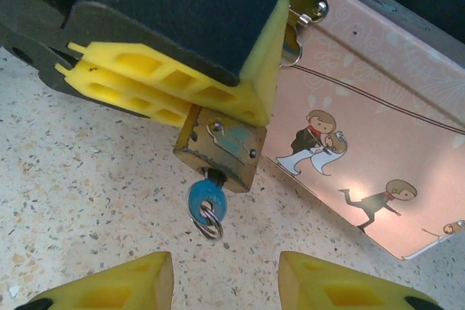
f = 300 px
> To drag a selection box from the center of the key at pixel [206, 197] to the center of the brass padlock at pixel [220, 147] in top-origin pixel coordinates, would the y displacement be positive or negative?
Negative
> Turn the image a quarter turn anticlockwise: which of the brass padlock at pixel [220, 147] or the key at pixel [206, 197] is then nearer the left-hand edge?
The brass padlock
